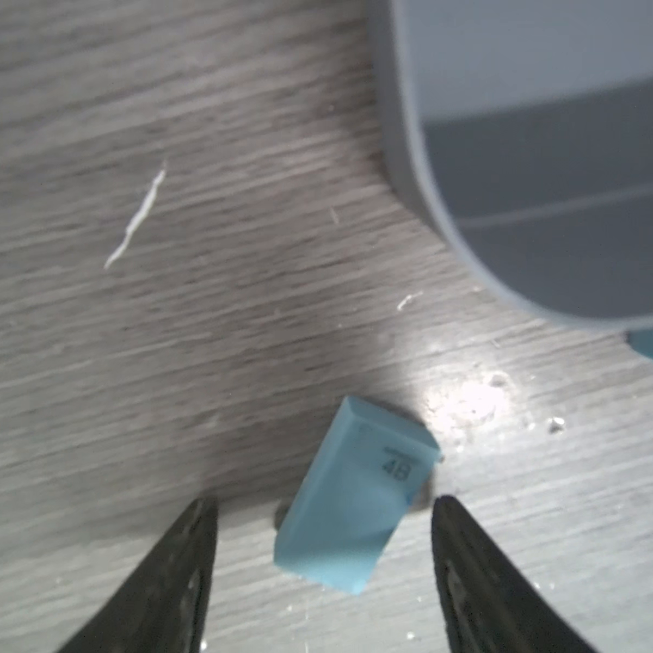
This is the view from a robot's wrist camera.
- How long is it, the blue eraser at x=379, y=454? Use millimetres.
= 44
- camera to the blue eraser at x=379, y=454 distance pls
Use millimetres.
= 83
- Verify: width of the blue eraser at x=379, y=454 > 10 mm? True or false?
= True.
